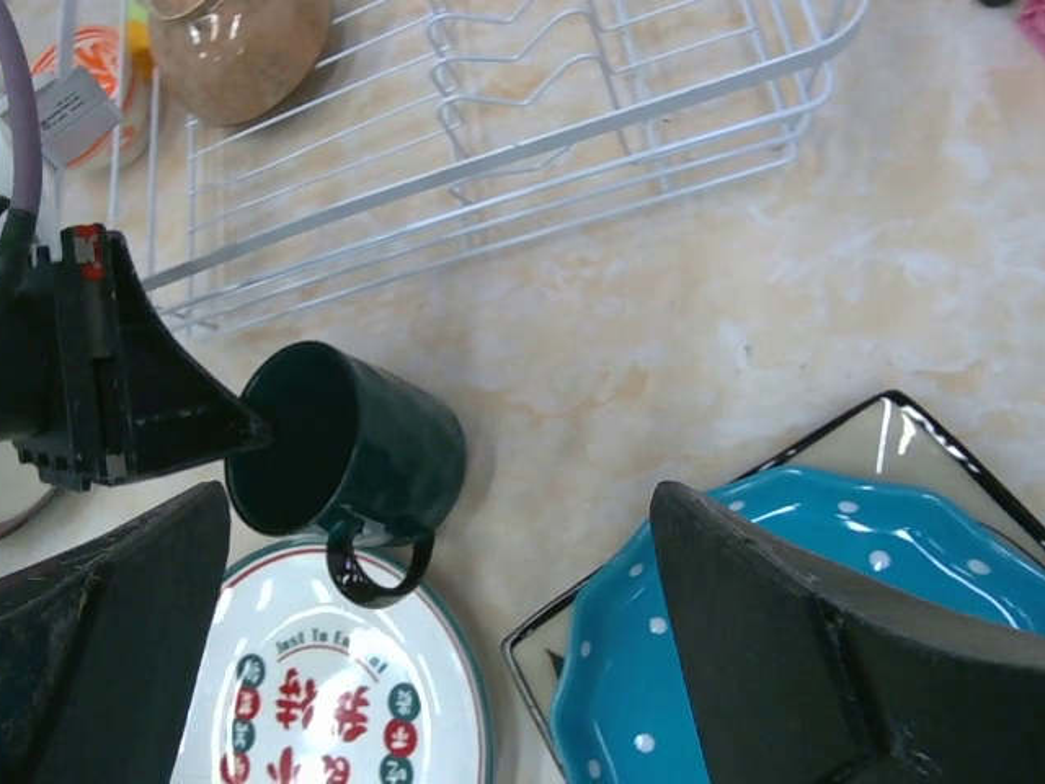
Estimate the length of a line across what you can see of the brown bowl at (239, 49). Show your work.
Actual size ≈ 10.3 cm
Edges: (155, 63), (315, 63)
Size in pixels = 315 - 155 = 160 px
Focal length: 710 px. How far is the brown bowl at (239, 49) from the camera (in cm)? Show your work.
Distance from the camera = focal length · actual size / size in pixels = 710 · 10.3 / 160 = 45.7 cm
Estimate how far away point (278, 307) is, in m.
0.459
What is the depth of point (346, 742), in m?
0.360
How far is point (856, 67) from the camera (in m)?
0.361
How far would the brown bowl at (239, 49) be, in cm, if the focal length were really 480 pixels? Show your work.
Distance from the camera = focal length · actual size / size in pixels = 480 · 10.3 / 160 = 30.9 cm
